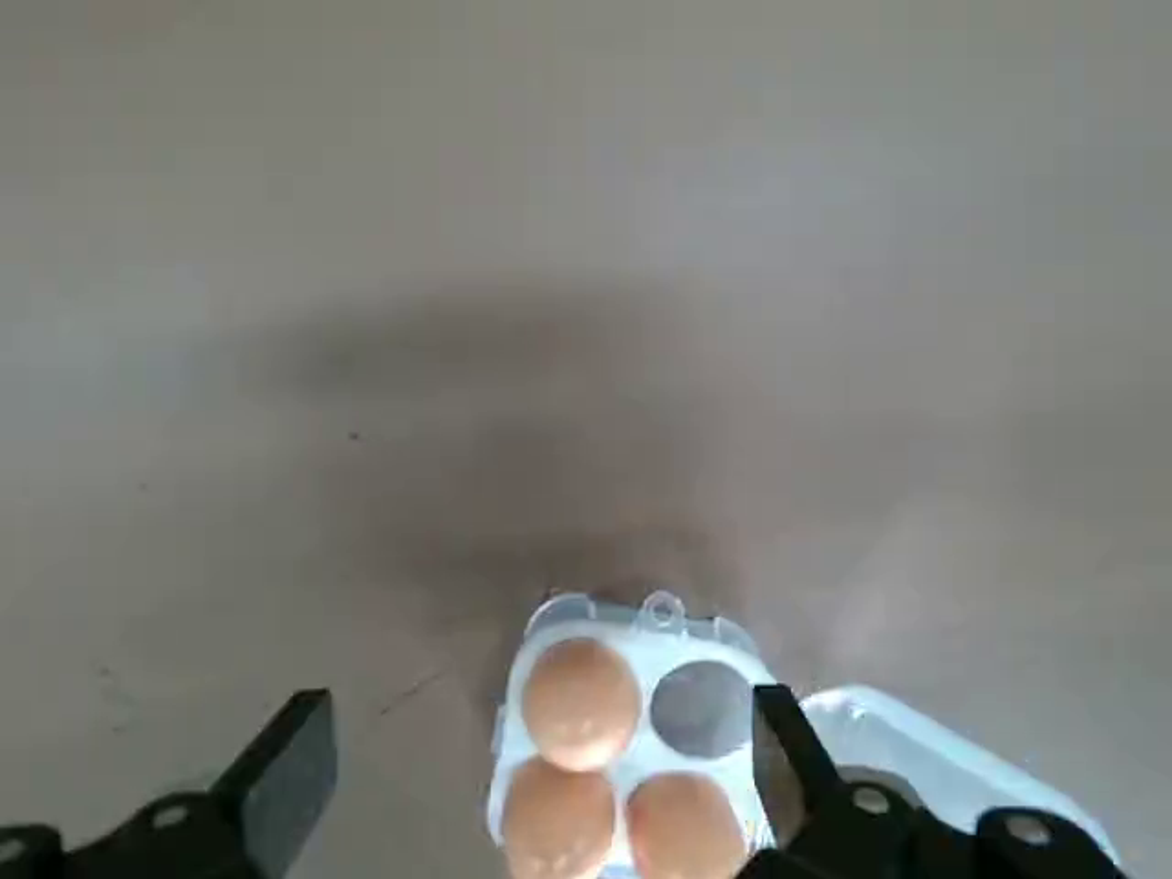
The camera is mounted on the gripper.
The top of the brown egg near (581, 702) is six centimetres above the floor.
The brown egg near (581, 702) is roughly four centimetres across.
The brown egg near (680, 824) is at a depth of twenty-six centimetres.
